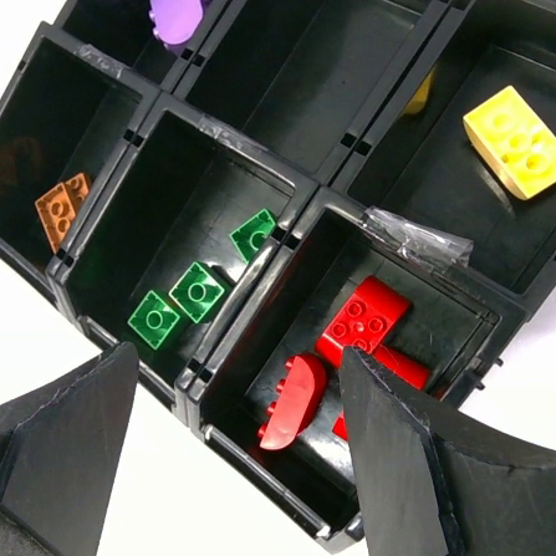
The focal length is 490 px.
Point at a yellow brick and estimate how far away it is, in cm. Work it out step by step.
Pixel: (519, 141)
Edges: (482, 103), (550, 185)
Span in pixels = √((550 - 482)² + (185 - 103)²) = 107 px
True span ≈ 6.4 cm
Depth = focal length · true span / span in pixels = 490 · 6.4 / 107 = 29.3 cm
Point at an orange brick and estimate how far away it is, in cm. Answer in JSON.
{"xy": [60, 208], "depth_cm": 39.1}
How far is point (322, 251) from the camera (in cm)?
29.7
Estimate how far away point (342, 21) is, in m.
0.351
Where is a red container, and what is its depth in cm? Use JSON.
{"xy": [368, 321], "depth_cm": 29.9}
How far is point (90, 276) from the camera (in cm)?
33.2
